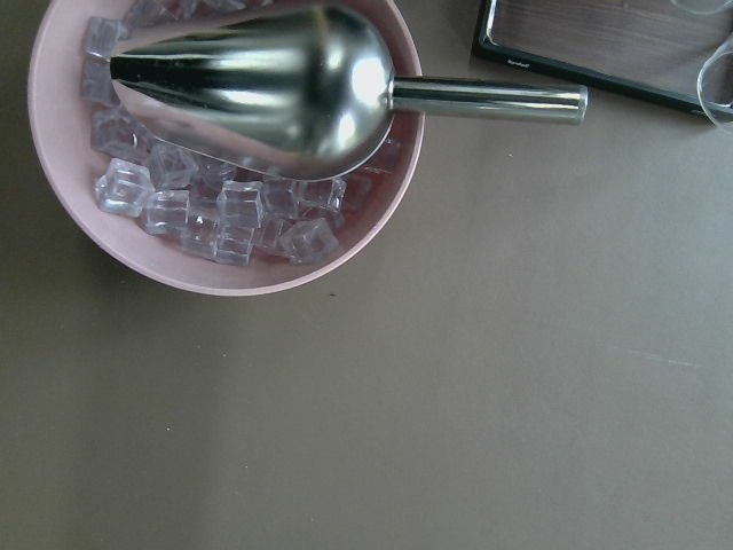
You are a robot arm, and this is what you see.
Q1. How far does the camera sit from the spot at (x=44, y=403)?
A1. 0.356 m

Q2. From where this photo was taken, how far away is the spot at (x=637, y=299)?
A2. 0.399 m

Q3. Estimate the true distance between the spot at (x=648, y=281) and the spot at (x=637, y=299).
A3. 0.017 m

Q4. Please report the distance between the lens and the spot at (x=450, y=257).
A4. 0.384 m

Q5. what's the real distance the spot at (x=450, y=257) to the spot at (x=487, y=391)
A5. 0.102 m

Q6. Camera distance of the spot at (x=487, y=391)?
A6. 0.388 m

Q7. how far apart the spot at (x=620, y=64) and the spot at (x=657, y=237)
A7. 0.132 m

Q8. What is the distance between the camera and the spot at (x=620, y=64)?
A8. 0.391 m

